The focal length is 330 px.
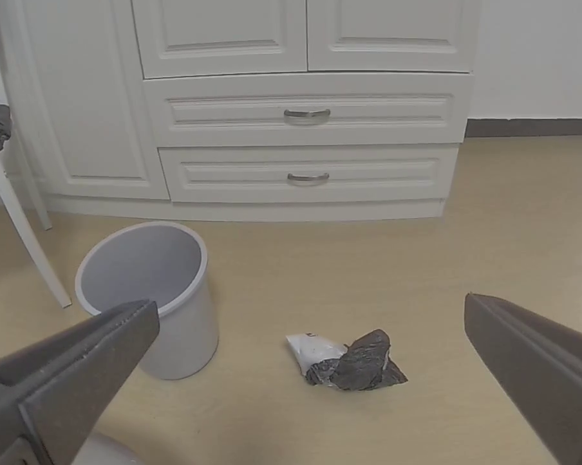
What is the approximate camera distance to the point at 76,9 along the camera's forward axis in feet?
1.934

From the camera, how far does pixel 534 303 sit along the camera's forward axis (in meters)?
0.704

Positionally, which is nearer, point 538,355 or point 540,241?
point 538,355

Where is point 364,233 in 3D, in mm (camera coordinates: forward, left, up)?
(945, -206, -7)

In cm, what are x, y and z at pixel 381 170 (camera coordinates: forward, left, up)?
(84.9, -23.9, 15.6)

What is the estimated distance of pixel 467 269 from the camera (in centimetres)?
81.4

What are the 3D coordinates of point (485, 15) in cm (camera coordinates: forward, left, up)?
(98.7, -77.5, 80.1)

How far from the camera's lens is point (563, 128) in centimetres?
129.4

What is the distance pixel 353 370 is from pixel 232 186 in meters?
0.561

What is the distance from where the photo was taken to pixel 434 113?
719 mm

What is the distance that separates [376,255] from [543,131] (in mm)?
1196

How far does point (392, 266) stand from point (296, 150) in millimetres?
381

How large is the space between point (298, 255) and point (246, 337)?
0.267 m

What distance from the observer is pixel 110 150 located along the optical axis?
2.789ft

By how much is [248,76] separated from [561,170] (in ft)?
4.192

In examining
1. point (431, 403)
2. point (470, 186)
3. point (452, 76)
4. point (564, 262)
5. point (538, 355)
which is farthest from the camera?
point (470, 186)

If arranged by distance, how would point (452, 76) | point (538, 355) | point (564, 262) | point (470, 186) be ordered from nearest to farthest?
point (538, 355), point (452, 76), point (564, 262), point (470, 186)

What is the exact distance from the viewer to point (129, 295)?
668 mm

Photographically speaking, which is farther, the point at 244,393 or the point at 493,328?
the point at 244,393

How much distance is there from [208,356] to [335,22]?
2.408 feet

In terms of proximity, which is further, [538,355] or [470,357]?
[470,357]

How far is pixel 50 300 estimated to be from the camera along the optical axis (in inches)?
30.43

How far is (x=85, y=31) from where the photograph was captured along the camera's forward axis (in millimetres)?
627
